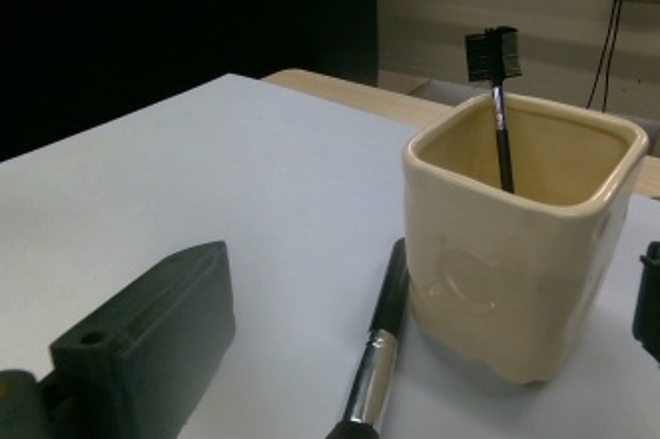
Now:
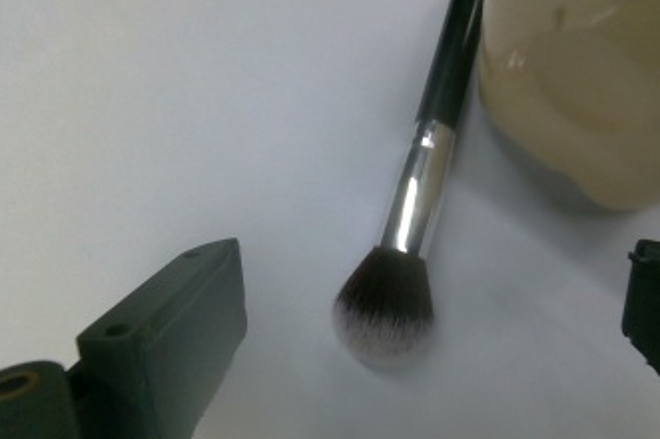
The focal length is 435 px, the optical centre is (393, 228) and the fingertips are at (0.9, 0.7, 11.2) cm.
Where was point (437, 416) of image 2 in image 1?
out of view
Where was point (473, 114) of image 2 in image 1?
[411, 328]
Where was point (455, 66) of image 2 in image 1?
[394, 297]
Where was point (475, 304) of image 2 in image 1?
out of view
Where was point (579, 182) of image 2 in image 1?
[492, 366]
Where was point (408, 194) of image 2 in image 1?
[363, 381]
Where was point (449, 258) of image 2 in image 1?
[399, 438]
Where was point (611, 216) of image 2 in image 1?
[525, 394]
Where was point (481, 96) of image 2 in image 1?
[414, 315]
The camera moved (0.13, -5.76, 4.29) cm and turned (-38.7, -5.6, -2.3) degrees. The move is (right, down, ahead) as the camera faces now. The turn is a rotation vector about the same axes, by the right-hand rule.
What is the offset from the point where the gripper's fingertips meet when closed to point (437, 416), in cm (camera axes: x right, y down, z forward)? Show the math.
Match in image 1: out of view, so can't triangulate
Estimated depth ~ 15.5 cm
Right of the camera = (x - centre x) * depth / focal length = (437 - 393) * 15.5 / 435 = 1.6 cm
Down from the camera = (y - centre y) * depth / focal length = (416 - 228) * 15.5 / 435 = 6.7 cm
Offset = (right, down, depth) - fingertips = (1.6, 6.7, 15.5) - (0.9, 0.7, 11.2) = (0.7, 6.0, 4.3) cm
Is that point where the fingertips would close? no
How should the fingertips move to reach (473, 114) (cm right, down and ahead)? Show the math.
Match in image 1: (411, 328)
Lens distortion: small
Corrected for the turn = (411, 328) rotated by (38.7, 5.6, 2.3) degrees = (461, 19)
Disparity in y = 19 - 114 = -95 px
Pixels from centre = 19 - 228 = -209 px
Depth = (focal length * move down - pixels from centre * move ahead) / disparity = (435 * (-5.76) - (-209) * 4.29) / (-95) = (-2505.6 - (-896.61)) / (-95) = -1608.99 / (-95) = 16.9 cm
Right of the camera = (x - centre x) * depth / focal length = (473 - 393) * 16.9 / 435 = 3.1 cm
Down from the camera = (y - centre y) * depth / focal length = (114 - 228) * 16.9 / 435 = -4.4 cm
Offset = (right, down, depth) - fingertips = (3.1, -4.4, 16.9) - (0.9, 0.7, 11.2) = (2.2, -5.1, 5.7) cm
Is that point where the fingertips would close? no
